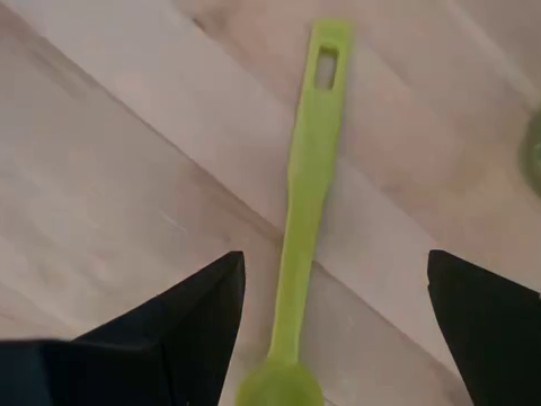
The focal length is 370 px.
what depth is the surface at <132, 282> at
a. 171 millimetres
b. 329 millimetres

a

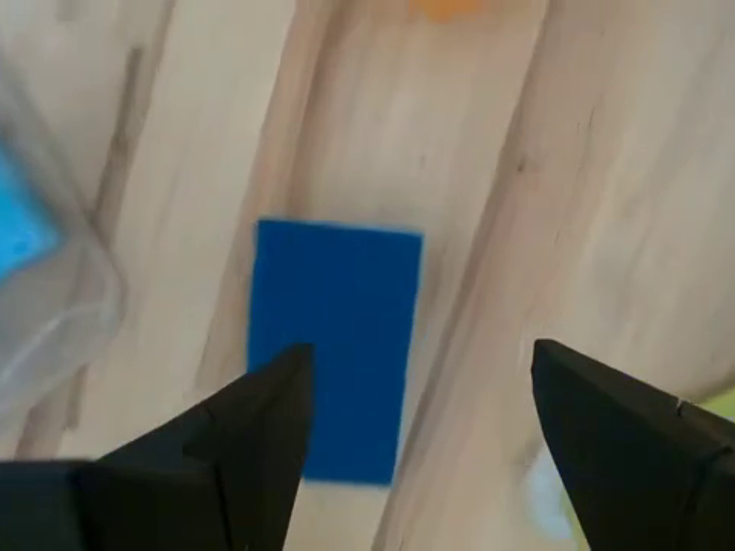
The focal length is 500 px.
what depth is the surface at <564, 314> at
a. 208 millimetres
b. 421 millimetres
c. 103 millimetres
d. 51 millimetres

a

